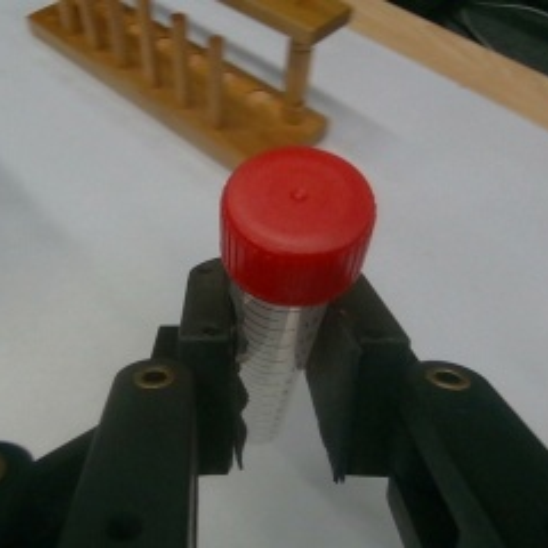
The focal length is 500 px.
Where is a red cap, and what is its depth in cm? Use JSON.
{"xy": [295, 199], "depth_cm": 5.7}
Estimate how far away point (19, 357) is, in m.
0.23
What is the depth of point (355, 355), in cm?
7.3
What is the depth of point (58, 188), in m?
0.29
